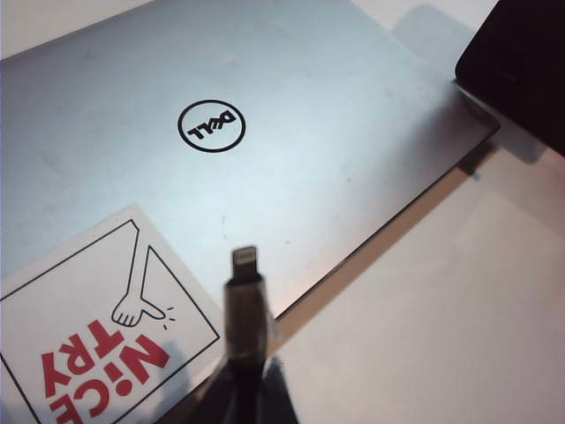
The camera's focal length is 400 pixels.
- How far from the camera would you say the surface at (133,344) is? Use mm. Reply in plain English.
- The z-distance from the camera to the surface at (133,344) is 181 millimetres.
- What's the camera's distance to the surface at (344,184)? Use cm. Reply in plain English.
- The estimated depth of the surface at (344,184) from the camera is 23.7 centimetres.
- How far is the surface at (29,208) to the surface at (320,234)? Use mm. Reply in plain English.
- The direct distance between the surface at (29,208) and the surface at (320,234) works out to 150 millimetres.
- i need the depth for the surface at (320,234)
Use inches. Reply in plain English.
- Looking through the camera, the surface at (320,234) is about 8.7 inches away.
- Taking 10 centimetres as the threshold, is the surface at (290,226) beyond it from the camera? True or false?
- True.
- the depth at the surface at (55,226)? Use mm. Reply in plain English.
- The z-distance from the camera to the surface at (55,226) is 202 millimetres.
